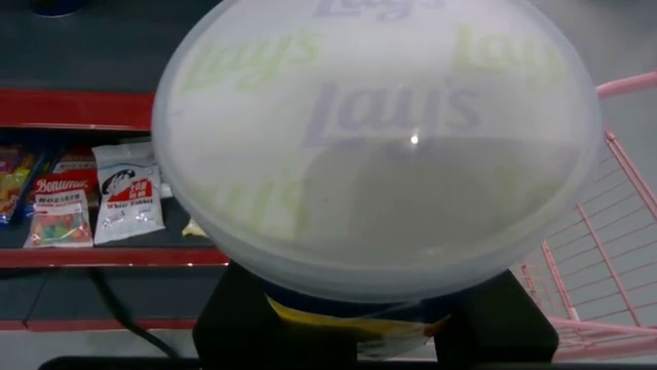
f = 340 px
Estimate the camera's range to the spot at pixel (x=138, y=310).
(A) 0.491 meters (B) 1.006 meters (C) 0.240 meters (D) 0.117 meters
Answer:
(B)
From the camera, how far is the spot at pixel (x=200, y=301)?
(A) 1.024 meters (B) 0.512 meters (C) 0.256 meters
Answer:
(A)
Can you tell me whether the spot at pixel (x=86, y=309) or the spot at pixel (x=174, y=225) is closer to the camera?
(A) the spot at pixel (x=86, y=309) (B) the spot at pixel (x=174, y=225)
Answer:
(B)
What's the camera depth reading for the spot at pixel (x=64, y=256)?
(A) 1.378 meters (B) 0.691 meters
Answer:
(B)
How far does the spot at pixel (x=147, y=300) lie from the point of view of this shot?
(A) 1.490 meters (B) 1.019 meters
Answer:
(B)
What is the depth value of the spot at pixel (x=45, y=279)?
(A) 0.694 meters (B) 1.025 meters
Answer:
(B)
